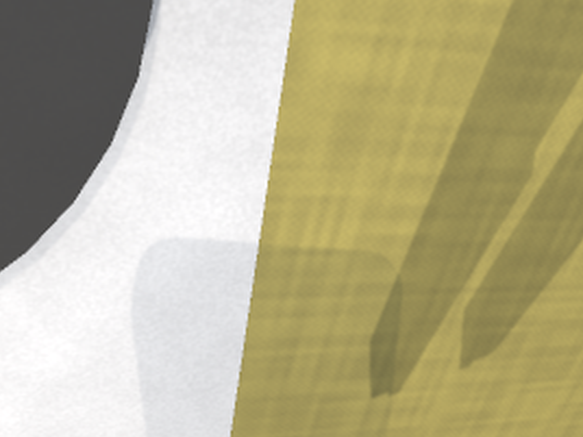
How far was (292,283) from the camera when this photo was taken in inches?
4.94

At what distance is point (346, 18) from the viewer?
0.335ft

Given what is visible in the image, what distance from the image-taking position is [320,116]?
0.359 ft

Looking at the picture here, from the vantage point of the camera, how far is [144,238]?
113 mm

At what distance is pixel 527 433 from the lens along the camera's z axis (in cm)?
16.6

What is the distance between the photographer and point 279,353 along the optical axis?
13.4 centimetres

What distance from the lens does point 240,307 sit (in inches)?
4.93

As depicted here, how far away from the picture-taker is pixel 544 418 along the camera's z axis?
6.49 inches
